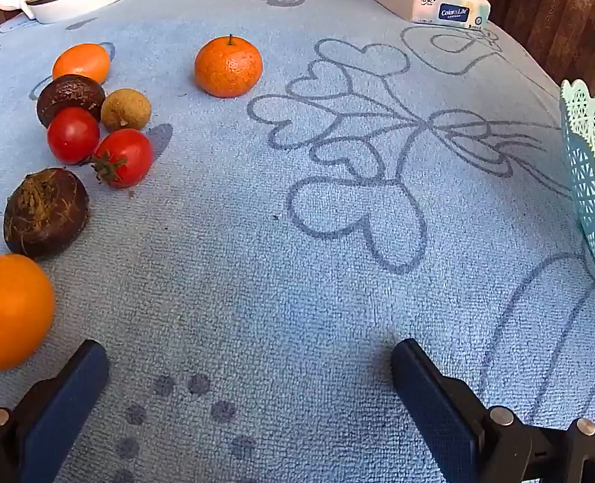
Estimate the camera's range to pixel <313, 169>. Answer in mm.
160 mm
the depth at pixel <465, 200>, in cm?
16 cm
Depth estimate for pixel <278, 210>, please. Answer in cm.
14 cm
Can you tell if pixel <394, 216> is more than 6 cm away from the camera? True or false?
true
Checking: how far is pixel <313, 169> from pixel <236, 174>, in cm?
4 cm
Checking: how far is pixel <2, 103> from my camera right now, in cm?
18 cm
